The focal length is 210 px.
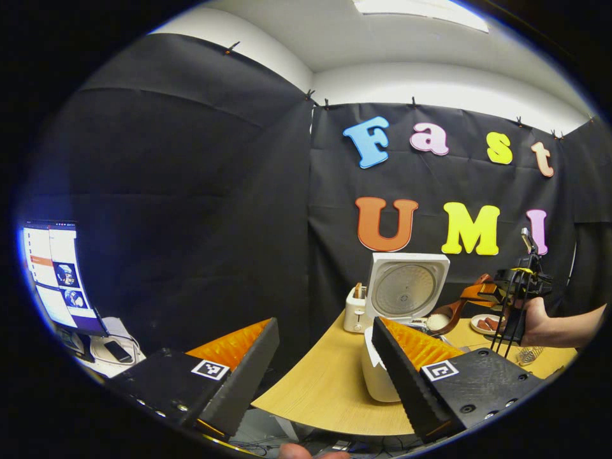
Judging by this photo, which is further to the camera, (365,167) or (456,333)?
(365,167)

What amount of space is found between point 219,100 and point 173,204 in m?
0.455

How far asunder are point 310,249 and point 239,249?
1.350 feet

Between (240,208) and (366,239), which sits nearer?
(240,208)

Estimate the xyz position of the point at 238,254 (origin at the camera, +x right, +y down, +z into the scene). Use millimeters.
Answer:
(-266, 105, 753)

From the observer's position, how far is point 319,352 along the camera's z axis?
54.8cm

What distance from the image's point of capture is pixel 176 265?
0.563 m

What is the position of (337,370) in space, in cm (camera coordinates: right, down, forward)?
(7.3, 46.1, 44.9)

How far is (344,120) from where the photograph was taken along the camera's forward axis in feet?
3.335

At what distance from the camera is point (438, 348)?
7.6 centimetres

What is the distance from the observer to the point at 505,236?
658 mm

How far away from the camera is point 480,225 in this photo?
2.418 ft

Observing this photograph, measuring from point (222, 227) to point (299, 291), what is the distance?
21.82 inches

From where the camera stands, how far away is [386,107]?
3.020 feet

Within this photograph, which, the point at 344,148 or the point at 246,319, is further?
the point at 344,148

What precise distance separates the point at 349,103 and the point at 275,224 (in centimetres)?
93.9

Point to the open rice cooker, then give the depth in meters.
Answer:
[405, 291], 0.488 meters

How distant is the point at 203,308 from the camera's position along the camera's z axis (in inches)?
24.53
